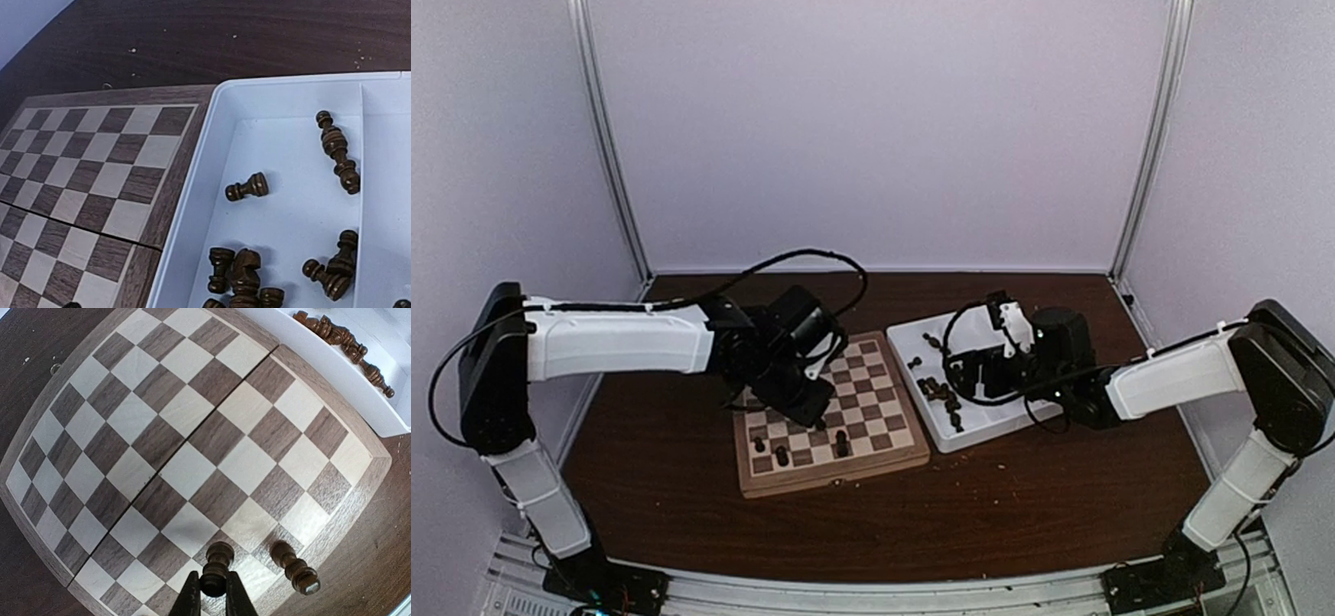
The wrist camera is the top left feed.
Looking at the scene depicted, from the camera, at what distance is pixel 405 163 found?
0.663ft

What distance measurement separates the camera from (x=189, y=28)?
0.410m

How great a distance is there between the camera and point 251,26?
14.42 inches

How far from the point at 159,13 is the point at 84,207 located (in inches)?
12.83

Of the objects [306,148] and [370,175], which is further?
[306,148]

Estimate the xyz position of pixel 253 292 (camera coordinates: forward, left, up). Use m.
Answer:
(0.184, -0.026, -0.077)

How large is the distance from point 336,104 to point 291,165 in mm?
55

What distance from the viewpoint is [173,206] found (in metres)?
0.226

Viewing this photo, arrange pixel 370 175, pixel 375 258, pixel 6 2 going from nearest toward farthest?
1. pixel 375 258
2. pixel 370 175
3. pixel 6 2

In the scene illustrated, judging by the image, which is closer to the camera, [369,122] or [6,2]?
[369,122]

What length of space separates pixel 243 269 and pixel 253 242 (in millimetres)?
24

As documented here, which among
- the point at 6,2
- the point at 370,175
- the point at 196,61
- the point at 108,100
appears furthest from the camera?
the point at 6,2

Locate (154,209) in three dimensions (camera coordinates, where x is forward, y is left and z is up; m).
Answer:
(0.230, 0.034, -0.037)

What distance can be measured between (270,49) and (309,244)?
0.205 meters

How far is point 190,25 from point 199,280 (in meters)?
0.317

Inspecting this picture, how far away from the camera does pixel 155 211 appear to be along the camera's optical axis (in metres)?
0.229

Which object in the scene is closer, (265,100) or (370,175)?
(370,175)

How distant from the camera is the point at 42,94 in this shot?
456 millimetres

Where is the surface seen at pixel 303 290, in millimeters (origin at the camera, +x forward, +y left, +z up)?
(182, -54, -78)

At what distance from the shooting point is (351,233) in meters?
0.187

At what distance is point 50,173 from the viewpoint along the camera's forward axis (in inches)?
11.67

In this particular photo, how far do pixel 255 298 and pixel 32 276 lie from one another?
168 millimetres

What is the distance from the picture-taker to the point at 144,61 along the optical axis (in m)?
0.400
